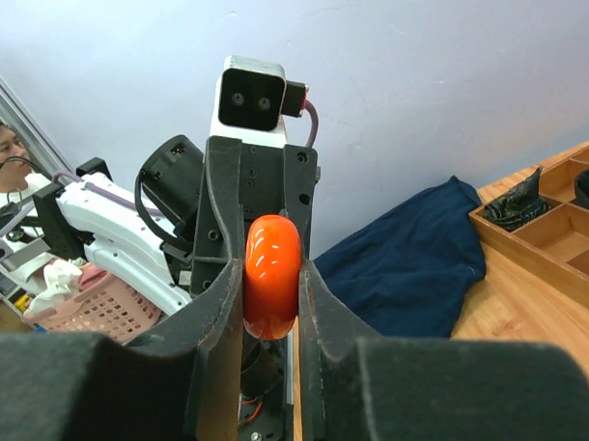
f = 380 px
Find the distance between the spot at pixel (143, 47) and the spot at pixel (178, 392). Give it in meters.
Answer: Around 0.707 meters, point to point.
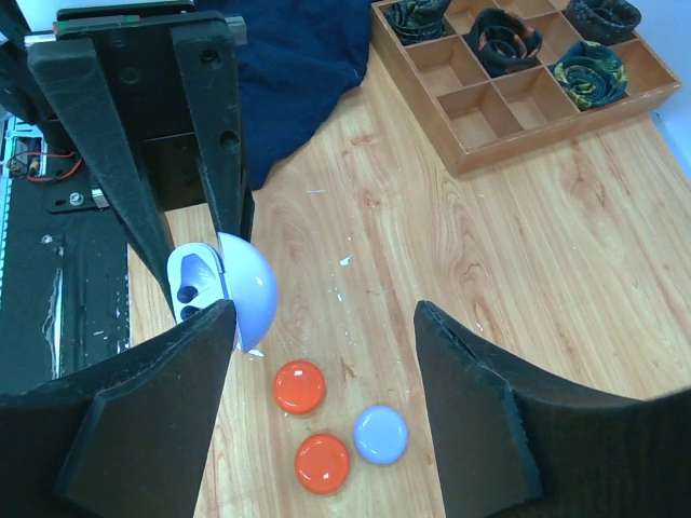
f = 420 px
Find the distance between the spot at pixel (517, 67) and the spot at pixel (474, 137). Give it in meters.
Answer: Around 0.102 meters, point to point.
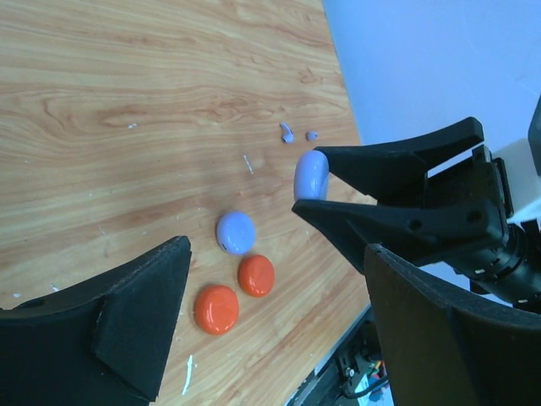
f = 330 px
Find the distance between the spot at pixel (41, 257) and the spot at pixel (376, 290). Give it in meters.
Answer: Around 0.238 meters, point to point.
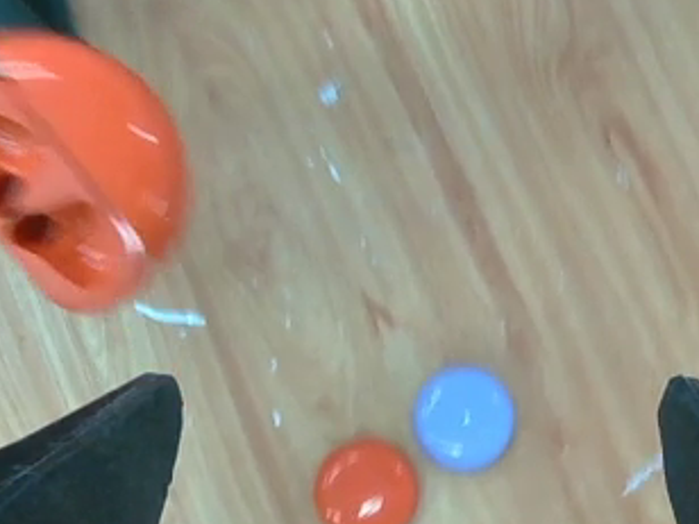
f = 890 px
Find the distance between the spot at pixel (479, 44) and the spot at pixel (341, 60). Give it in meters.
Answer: Around 0.074 meters, point to point.
